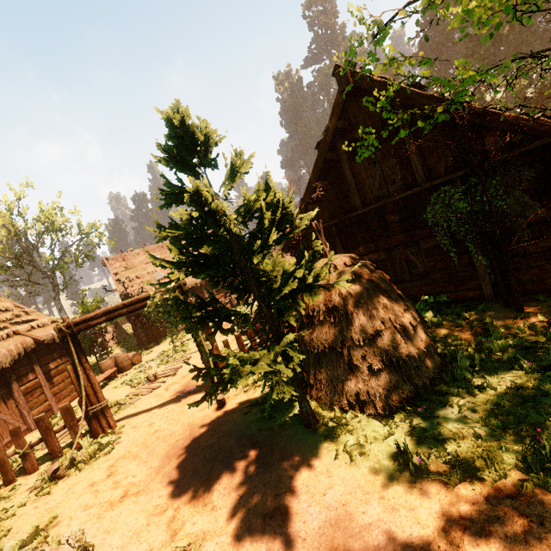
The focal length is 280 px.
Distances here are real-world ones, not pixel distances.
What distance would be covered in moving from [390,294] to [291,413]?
3443mm

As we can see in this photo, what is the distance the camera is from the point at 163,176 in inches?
184

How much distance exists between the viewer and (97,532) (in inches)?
192

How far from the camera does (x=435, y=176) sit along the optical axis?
8242 millimetres

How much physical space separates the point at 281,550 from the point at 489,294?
26.3 feet

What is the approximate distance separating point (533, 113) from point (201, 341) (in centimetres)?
969

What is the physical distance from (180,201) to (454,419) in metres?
6.16

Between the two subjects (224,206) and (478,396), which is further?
(478,396)

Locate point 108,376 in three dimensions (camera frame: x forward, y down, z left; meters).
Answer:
(14.48, 5.32, 8.75)

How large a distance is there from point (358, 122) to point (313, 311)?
266 inches

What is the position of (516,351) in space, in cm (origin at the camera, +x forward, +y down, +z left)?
(575, 159, -503)

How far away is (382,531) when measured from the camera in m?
3.55

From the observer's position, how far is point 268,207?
4688mm

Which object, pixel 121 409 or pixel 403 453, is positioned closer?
pixel 403 453

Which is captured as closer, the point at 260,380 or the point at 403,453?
the point at 403,453

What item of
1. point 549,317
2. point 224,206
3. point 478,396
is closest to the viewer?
point 224,206

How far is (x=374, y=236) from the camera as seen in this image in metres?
9.51

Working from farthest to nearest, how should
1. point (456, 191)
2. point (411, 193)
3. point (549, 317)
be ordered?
point (411, 193) → point (456, 191) → point (549, 317)

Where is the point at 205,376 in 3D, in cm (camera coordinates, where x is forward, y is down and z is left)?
(517, 190, 132)

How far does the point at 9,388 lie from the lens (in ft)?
35.8

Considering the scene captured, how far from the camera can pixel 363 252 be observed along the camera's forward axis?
32.4ft

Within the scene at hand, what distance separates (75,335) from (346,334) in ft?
26.1

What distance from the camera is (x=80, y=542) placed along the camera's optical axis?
3.98 m
